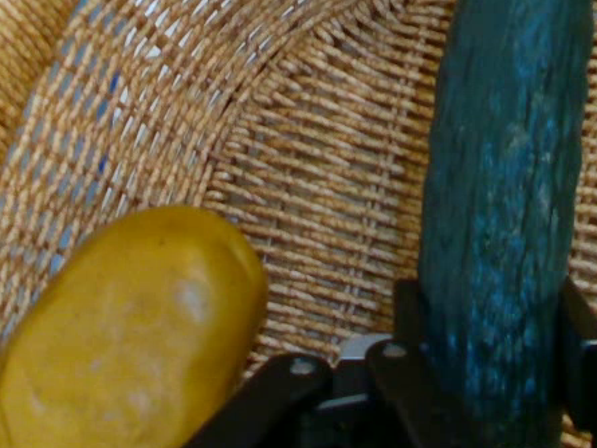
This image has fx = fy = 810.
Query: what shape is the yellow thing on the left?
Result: it's a rounded oval.
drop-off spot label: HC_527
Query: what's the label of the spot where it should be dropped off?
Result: the drop-off spot label is HC_527.
Query: Can you tell me whether the dark green cucumber at column 510, row 157 or the point at column 354, row 11 is closer to the camera?
Result: The dark green cucumber at column 510, row 157
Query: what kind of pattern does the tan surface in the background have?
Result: a woven wicker pattern
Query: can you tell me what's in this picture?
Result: a black gripper is around a long dark green cucumber, with a smooth yellow potato-like item to its left, over a tan woven basket.
